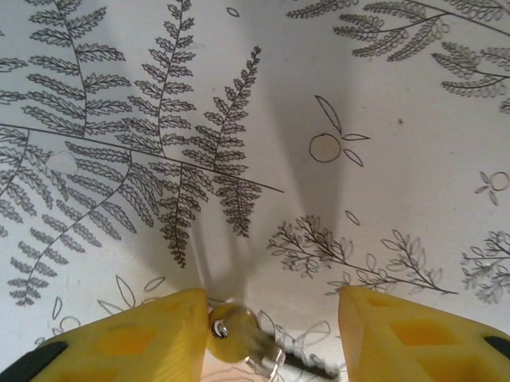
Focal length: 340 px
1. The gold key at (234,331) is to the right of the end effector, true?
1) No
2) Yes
1
